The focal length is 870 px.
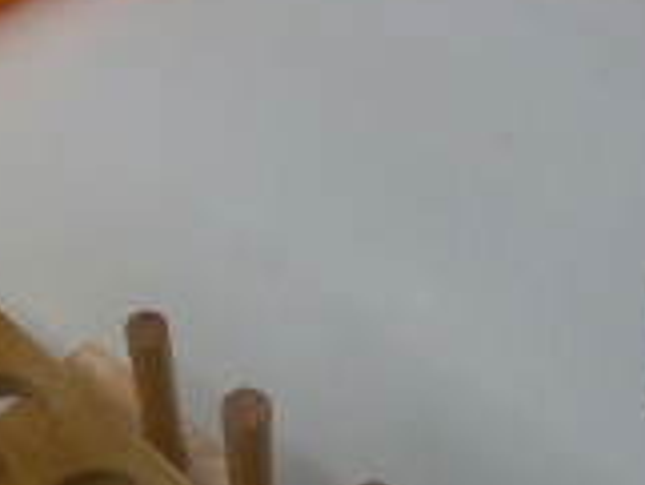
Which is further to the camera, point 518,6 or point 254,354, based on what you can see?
point 518,6

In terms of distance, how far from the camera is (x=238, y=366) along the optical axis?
0.872ft

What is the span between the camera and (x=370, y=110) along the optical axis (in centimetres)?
34.2

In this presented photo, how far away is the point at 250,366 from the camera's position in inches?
10.46

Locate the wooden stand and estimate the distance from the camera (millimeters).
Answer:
[58, 482], 147 millimeters

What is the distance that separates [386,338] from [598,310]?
0.06 meters

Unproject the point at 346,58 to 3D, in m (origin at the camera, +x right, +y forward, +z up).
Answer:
(0.009, 0.364, 0.076)

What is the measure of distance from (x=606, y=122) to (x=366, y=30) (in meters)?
0.10

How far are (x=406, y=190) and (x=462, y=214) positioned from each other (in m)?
0.02

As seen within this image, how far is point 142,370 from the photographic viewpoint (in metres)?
0.19

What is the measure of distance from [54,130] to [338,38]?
0.415ft

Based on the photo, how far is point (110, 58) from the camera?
0.36m

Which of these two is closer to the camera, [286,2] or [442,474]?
[442,474]

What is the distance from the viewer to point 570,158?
0.33m

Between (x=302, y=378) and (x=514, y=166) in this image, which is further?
(x=514, y=166)

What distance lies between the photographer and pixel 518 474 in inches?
9.78

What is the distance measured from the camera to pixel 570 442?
255mm

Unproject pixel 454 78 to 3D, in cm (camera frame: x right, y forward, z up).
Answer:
(5.0, 35.5, 6.5)
